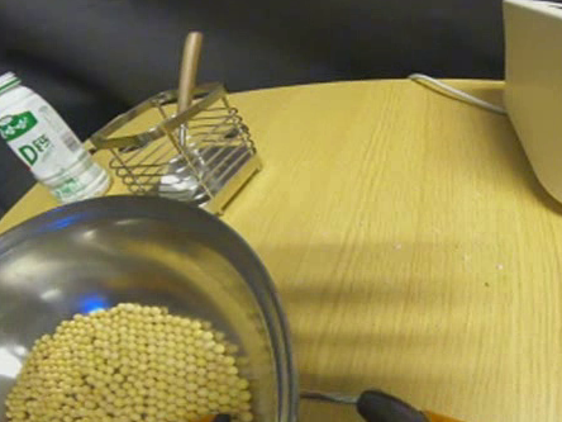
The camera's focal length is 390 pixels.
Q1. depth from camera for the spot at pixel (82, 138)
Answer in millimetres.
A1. 738

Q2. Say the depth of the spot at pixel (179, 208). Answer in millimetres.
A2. 182

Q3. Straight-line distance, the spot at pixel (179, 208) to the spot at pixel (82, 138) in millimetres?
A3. 704

